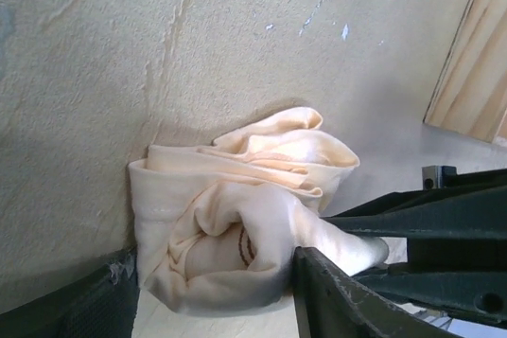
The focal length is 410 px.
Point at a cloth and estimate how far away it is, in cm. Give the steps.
Position in the image: (230, 197)
Endpoints: (229, 133), (274, 306)
Apparent size = sqrt((274 - 229)^2 + (306 - 133)^2) = 179 px
Physical size ≈ 6.7 cm
Depth = focal length * physical size / apparent size = 410 * 6.7 / 179 = 15.3 cm
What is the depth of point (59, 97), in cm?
10.9
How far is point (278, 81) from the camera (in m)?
0.171
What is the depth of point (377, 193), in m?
0.293
